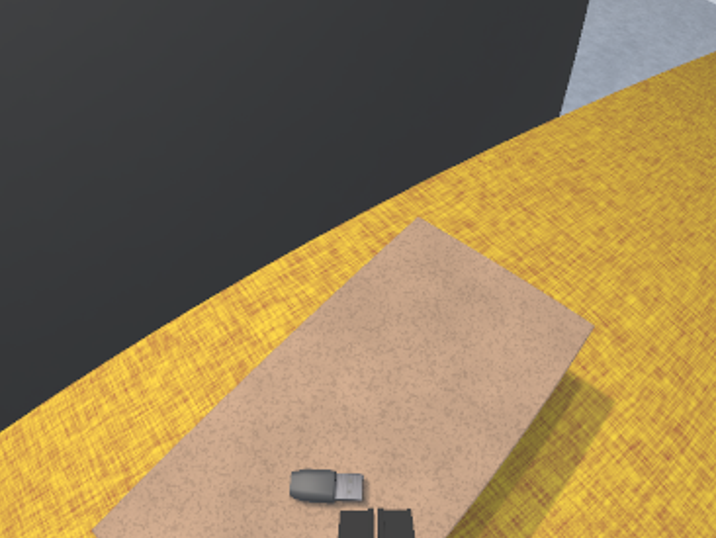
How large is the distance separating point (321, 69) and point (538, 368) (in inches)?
23.27

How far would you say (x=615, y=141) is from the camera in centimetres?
50.0

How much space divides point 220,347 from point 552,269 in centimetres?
26.8

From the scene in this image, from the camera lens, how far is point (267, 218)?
83.9 centimetres

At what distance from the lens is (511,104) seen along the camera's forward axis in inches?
40.86

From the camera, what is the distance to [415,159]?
0.97 metres

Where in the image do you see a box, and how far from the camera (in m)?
(353, 402), 0.237 m

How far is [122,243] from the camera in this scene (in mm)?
683

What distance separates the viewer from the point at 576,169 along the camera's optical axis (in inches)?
18.48

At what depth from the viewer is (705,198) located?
1.463ft

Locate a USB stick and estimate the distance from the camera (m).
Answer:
[325, 486], 0.202 m

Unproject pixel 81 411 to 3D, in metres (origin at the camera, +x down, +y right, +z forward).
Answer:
(0.101, -0.208, 0.329)

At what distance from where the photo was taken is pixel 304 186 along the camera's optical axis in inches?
33.24

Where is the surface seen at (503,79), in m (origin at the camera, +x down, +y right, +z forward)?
(-0.394, 0.291, 0.962)
